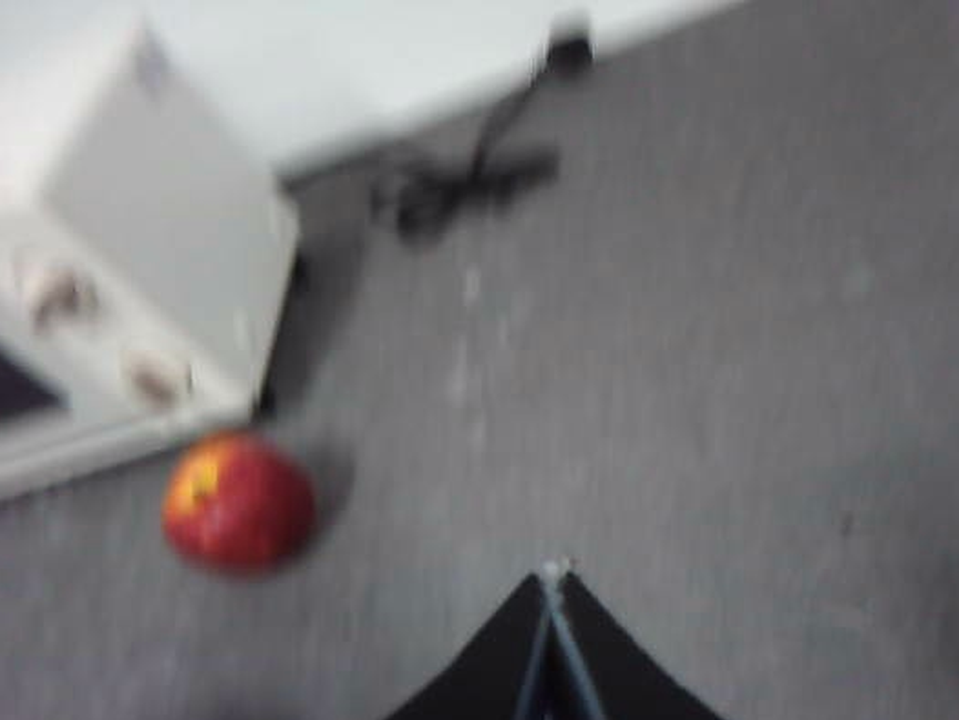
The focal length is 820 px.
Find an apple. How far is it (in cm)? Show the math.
Pixel: (237, 500)
Edges: (176, 467), (300, 550)
Span in the image = sqrt((300 - 176)**2 + (550 - 467)**2) = 149 px
True span ~ 8.0 cm
Distance = focal length * true span / span in the image = 820 * 8.0 / 149 = 44.0 cm
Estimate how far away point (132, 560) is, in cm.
51.0
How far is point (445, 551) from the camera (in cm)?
42.9
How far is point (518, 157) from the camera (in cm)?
62.0
